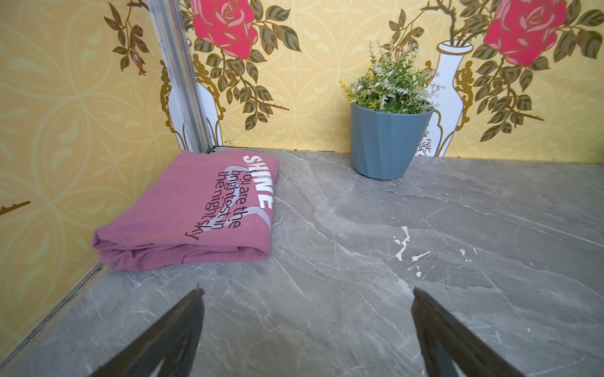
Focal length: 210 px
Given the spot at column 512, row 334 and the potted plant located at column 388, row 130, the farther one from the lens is the potted plant located at column 388, row 130.
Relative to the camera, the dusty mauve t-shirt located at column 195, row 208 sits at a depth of 29 cm.
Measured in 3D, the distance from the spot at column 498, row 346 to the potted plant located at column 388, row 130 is 26 cm.
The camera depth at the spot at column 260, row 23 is 41 cm.
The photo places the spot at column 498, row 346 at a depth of 19 cm.
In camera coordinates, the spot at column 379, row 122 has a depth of 33 cm.
